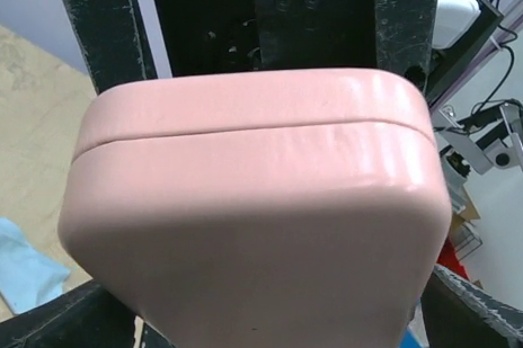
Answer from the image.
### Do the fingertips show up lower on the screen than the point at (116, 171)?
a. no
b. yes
b

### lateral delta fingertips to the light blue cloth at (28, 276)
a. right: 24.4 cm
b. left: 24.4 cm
b

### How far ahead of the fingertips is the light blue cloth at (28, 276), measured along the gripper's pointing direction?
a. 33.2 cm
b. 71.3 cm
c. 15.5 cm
c

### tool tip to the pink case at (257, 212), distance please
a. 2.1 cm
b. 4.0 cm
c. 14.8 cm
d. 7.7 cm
d

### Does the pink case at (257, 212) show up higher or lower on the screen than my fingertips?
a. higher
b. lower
a

